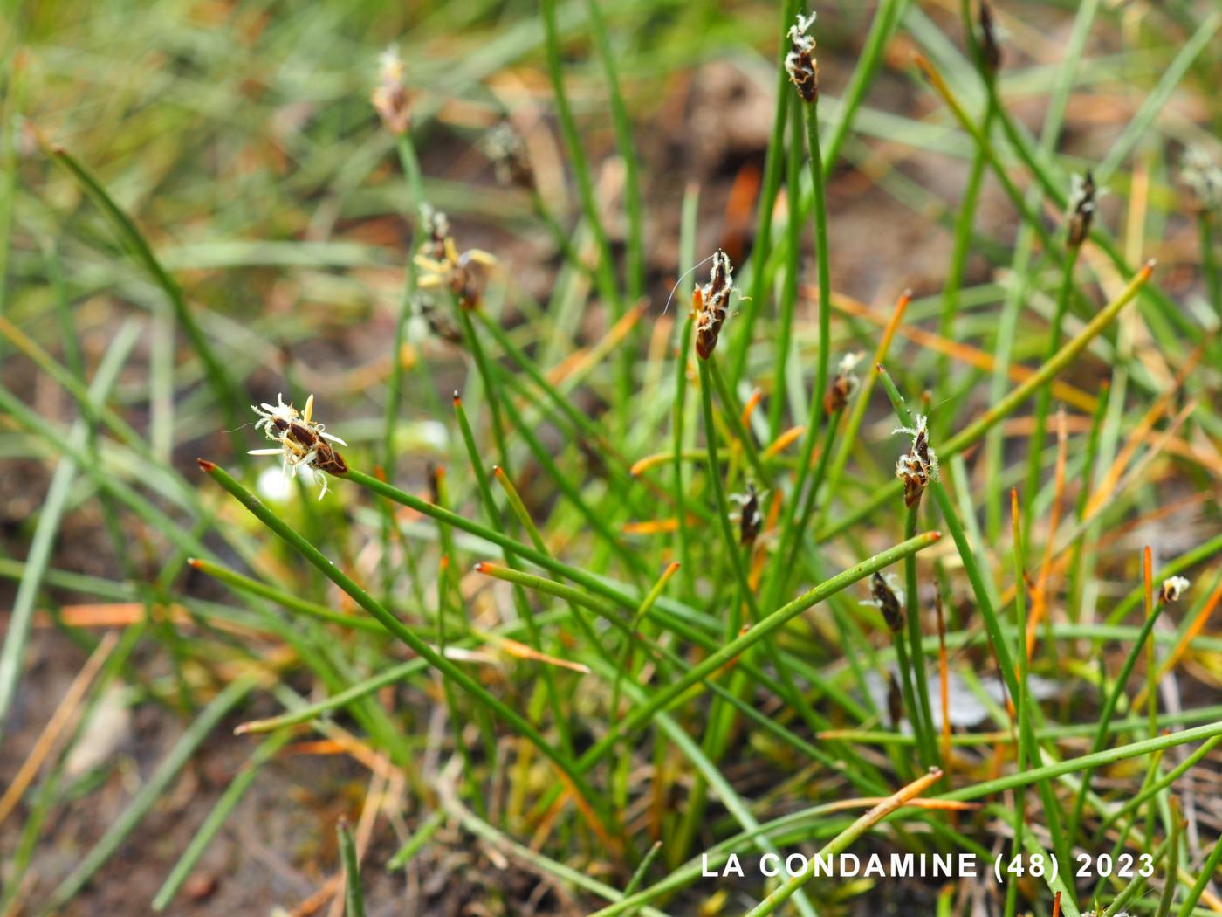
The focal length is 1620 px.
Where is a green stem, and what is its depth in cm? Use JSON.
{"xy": [408, 636], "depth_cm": 9.6}
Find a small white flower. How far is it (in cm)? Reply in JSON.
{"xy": [299, 440], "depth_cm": 8.8}
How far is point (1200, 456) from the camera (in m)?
0.14
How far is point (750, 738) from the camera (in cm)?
12.7
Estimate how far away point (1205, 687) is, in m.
0.13
